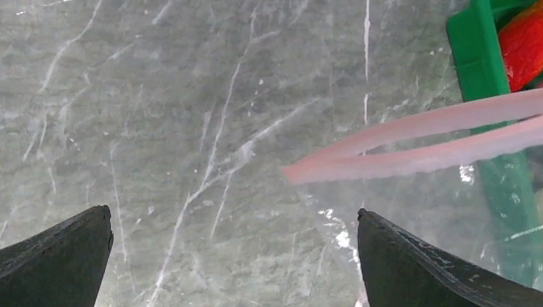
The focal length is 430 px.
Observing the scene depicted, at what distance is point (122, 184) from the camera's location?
342 millimetres

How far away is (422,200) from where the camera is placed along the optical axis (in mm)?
415

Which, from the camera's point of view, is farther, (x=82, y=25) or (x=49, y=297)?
(x=82, y=25)

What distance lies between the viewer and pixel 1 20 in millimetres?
318

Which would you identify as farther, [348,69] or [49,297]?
[348,69]

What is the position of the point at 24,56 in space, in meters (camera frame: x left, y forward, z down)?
(0.192, 0.322, -0.075)

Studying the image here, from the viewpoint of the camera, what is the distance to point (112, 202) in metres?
0.340

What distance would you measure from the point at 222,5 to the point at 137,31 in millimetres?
75

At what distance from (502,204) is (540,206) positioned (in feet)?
0.103

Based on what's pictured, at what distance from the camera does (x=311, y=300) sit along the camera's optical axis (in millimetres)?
387

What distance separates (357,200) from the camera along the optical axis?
400 mm

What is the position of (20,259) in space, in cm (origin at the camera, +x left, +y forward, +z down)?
(5.7, 9.3, 2.4)

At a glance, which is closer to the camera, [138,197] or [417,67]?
[138,197]

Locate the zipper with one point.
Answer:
(465, 130)

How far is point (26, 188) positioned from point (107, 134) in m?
0.075

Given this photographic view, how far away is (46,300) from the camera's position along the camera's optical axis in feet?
0.326

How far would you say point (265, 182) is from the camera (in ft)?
1.232

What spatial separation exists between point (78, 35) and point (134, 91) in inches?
2.40
